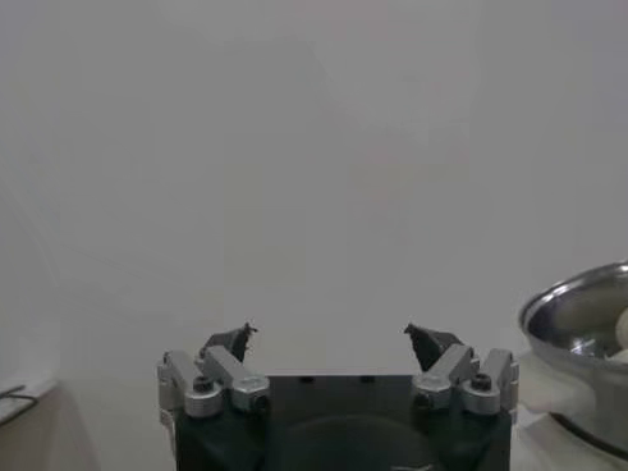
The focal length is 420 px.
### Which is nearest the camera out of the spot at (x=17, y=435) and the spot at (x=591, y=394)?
the spot at (x=591, y=394)

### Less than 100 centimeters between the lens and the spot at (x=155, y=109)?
yes

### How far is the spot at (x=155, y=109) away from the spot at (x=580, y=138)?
64.8 centimeters

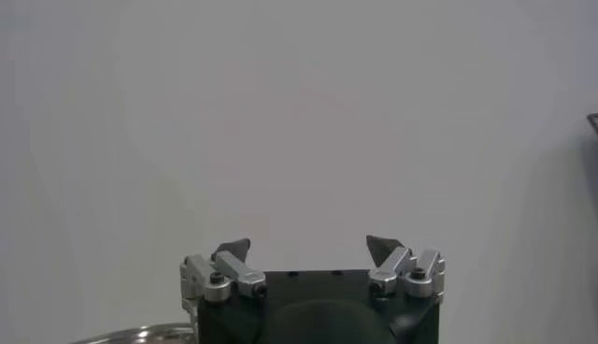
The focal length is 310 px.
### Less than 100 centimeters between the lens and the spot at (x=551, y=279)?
yes

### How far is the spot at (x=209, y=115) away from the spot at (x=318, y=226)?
32.4 centimeters

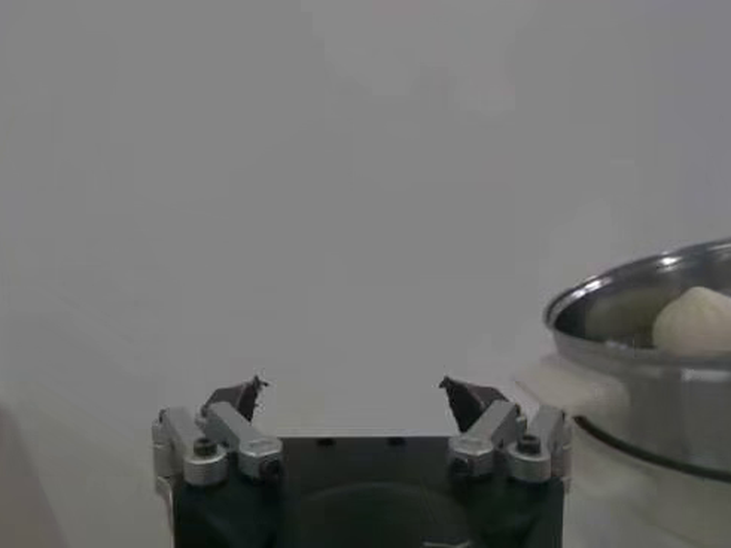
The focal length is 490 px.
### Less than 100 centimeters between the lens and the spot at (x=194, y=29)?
yes

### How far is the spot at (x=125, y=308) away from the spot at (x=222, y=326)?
12.9 centimeters

